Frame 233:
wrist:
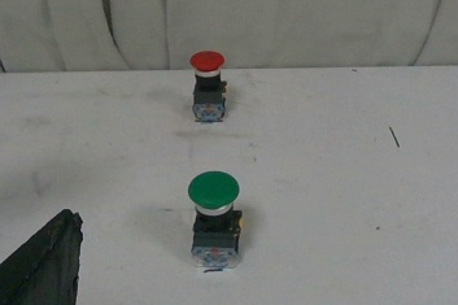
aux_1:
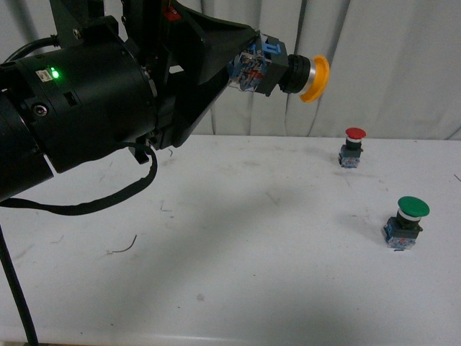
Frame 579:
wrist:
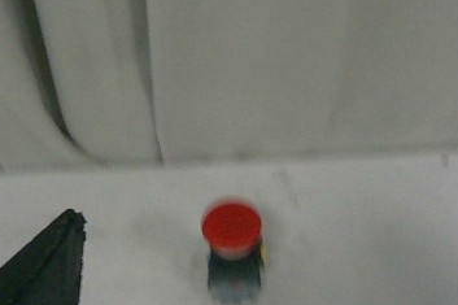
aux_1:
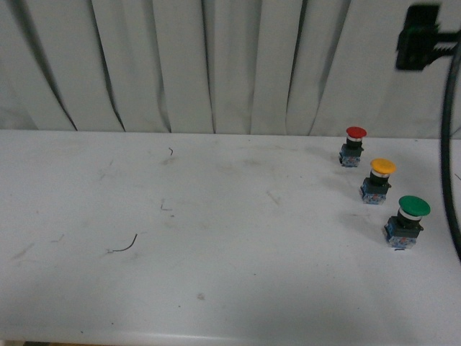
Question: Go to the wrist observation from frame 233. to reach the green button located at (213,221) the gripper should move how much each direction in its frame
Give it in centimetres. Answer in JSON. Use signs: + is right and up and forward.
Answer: {"right_cm": -2.0, "up_cm": -20.4, "forward_cm": 21.1}

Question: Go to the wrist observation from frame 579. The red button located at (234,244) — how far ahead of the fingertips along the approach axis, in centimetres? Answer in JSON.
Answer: {"value_cm": 14.8}

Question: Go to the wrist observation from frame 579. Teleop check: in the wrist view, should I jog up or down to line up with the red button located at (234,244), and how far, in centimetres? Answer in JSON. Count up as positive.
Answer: {"up_cm": -16.3}

